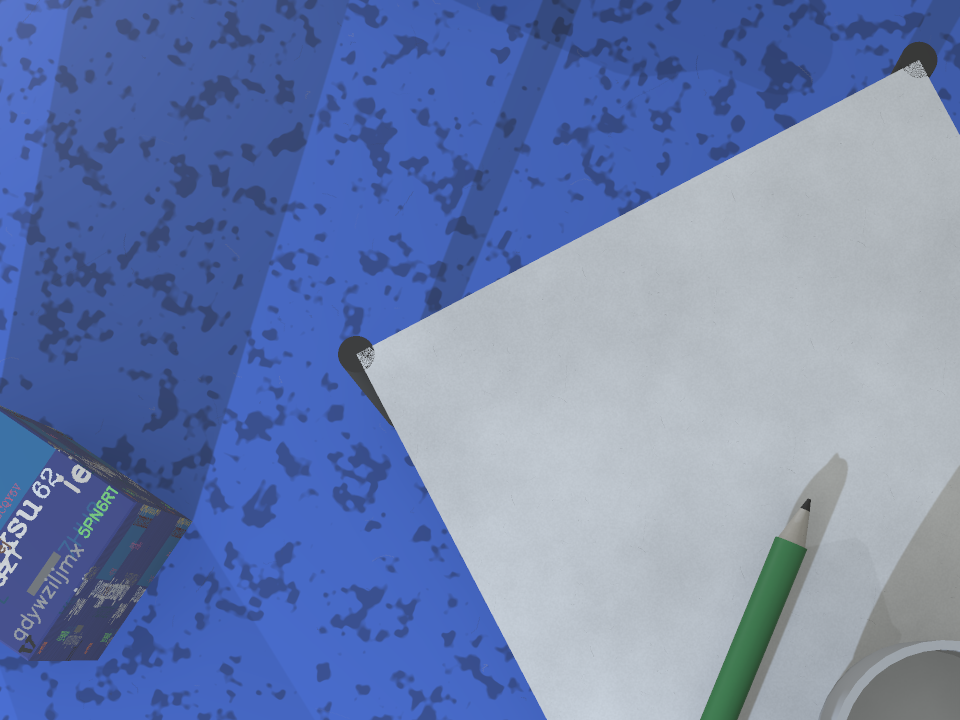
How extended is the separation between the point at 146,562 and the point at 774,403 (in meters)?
0.360

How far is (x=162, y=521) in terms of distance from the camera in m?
1.505

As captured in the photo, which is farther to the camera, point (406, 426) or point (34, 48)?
point (34, 48)

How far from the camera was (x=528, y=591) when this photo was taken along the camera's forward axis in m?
1.279

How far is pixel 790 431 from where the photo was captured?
1.281m

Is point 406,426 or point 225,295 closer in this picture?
point 406,426

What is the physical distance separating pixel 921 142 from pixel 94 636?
1.446 feet

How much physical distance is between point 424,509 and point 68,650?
0.618ft

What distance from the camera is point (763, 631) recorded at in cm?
126.4

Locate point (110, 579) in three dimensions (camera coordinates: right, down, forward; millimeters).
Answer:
(-146, 87, 1468)

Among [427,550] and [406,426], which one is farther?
[427,550]

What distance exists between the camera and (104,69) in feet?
5.309

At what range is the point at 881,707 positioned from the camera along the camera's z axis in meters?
1.268

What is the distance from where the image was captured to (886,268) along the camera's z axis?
1.284m

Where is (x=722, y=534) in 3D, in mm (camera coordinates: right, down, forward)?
(83, 60, 1279)

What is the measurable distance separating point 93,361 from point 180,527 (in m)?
0.088

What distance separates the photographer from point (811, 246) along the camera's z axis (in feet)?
4.218

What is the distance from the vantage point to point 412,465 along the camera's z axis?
1601 mm

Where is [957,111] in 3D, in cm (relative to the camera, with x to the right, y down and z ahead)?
(20.6, -10.7, 160.7)

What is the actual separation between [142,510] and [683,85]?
33.5 cm

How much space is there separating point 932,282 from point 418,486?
0.375 m
